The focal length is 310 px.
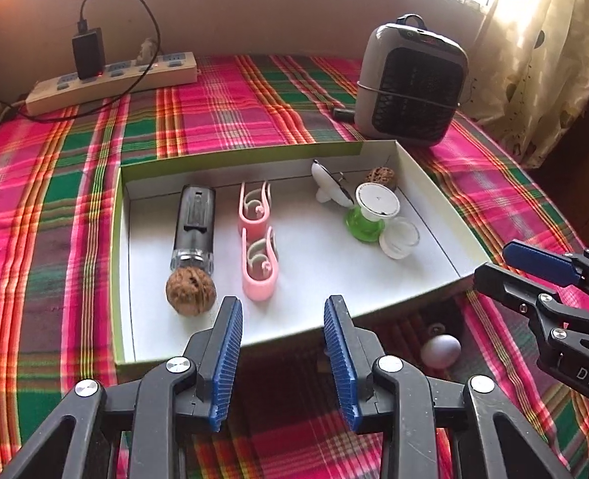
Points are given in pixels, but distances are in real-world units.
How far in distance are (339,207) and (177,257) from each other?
5.33 inches

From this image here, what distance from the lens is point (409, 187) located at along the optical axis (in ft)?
0.876

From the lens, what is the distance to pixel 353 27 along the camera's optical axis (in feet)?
1.595

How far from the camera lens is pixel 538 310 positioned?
0.111m

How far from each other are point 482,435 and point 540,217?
384 millimetres

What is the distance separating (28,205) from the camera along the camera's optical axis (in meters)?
0.201

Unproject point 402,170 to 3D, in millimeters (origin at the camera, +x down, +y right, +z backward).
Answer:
(-63, 101, -272)

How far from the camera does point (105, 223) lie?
0.207 meters

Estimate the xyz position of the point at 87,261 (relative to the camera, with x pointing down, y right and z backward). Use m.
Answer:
(0.017, -0.145, -0.185)

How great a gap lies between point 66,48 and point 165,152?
33.2cm

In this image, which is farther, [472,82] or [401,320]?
[472,82]

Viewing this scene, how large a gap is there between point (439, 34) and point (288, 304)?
0.698m

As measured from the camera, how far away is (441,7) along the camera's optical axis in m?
0.484

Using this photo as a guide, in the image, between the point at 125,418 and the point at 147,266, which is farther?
the point at 147,266

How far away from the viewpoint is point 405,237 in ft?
0.715

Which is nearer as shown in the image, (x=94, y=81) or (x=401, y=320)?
(x=401, y=320)

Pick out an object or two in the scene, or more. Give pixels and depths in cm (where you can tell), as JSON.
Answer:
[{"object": "brown wrinkly walnut", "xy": [190, 290], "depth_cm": 15.8}, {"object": "green-and-white spool", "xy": [369, 211], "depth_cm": 21.1}, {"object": "white egg", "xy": [440, 350], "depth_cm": 16.3}, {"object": "dark grey cylindrical gadget", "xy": [195, 221], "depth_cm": 19.2}, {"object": "clear little round pot", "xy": [400, 237]}]

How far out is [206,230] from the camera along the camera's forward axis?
0.629 feet
